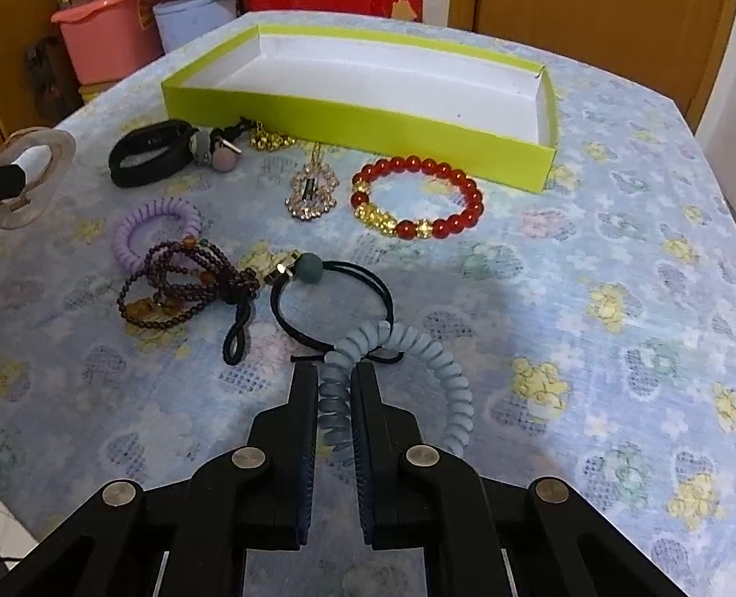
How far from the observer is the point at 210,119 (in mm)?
271

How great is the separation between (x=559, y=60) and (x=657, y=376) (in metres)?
0.403

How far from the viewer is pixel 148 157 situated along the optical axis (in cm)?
25.0

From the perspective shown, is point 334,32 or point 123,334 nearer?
point 123,334

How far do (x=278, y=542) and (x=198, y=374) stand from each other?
0.358 ft

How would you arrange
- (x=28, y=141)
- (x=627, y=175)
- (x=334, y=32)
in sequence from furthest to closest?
1. (x=334, y=32)
2. (x=627, y=175)
3. (x=28, y=141)

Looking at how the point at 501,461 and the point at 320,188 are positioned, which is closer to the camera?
the point at 501,461

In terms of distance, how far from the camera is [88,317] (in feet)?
0.553

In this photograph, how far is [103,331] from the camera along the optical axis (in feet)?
0.540

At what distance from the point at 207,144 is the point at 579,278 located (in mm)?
224

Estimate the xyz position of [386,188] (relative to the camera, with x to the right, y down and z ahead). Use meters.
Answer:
(0.011, -0.061, 0.230)

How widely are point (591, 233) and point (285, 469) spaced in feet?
0.710

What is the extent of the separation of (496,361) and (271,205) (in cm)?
14.0

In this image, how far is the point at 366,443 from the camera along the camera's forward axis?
0.082 metres

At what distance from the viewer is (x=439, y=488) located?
0.066 meters

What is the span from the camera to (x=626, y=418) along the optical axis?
15.0 cm

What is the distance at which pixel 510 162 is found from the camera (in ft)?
0.739

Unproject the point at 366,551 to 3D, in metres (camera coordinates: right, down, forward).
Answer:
(0.001, 0.083, 0.121)

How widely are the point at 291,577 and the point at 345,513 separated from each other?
0.029m

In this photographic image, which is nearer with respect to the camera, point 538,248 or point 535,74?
point 538,248

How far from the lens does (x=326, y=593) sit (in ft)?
0.361

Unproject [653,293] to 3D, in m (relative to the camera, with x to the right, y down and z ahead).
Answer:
(0.157, 0.000, 0.191)

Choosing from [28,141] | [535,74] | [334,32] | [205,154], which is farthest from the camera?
[334,32]
